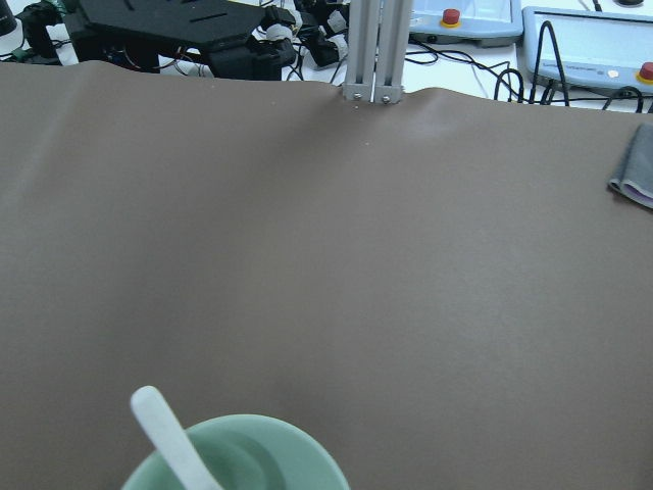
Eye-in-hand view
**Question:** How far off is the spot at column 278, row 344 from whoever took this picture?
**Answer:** 14.5 inches

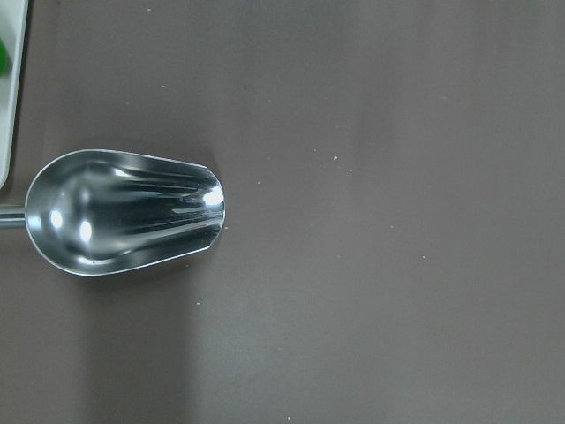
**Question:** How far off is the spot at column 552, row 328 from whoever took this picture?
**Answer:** 14.9 inches

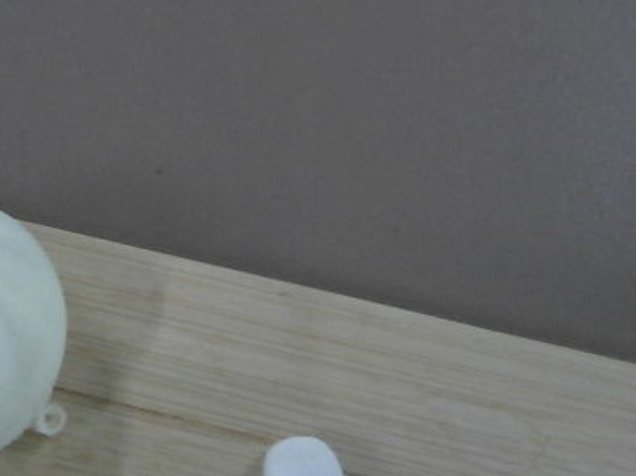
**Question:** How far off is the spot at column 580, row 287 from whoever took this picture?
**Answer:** 8.6 inches

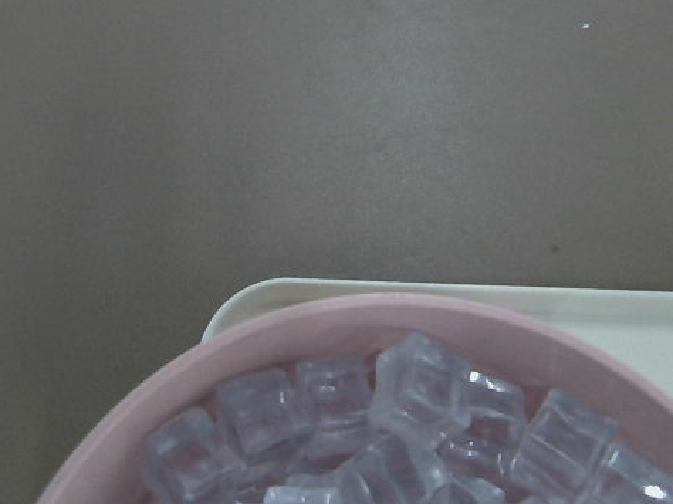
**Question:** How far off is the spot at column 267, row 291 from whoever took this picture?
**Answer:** 10.7 inches

